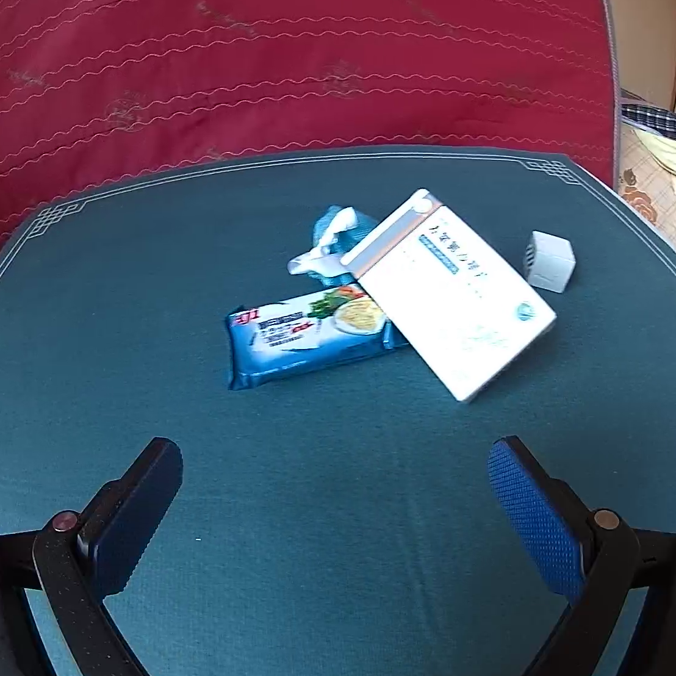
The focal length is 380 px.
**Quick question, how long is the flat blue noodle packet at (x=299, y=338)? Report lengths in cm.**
8.1 centimetres

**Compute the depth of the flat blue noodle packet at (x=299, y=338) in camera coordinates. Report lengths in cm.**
18.9 centimetres

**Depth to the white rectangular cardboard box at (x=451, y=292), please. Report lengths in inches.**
7.1 inches

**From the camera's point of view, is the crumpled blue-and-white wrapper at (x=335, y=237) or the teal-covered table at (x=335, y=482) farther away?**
the crumpled blue-and-white wrapper

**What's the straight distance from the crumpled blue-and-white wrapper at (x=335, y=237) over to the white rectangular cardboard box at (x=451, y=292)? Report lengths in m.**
0.076 metres

